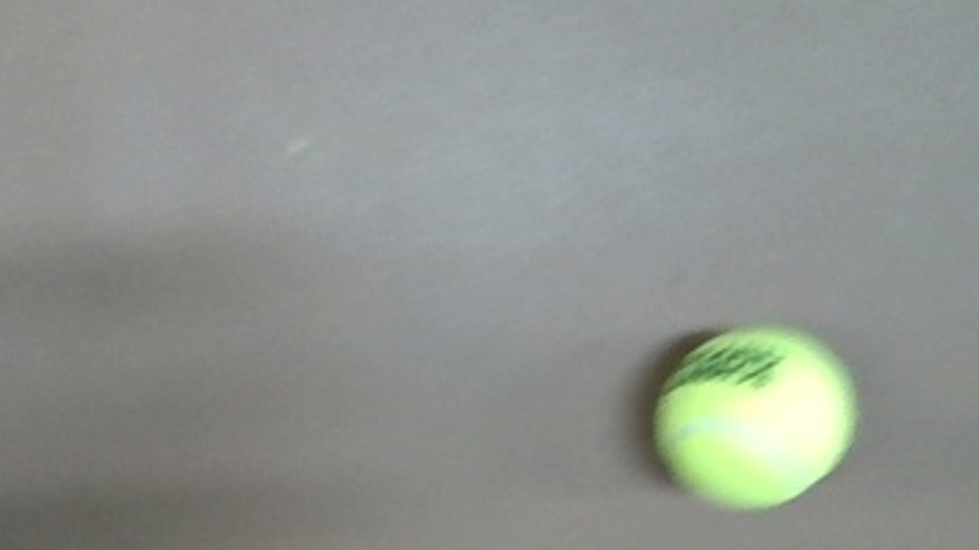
<question>Tell me how wide the yellow-green tennis ball is. Give it in inches. Return JSON.</question>
<answer>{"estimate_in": 2.9}</answer>
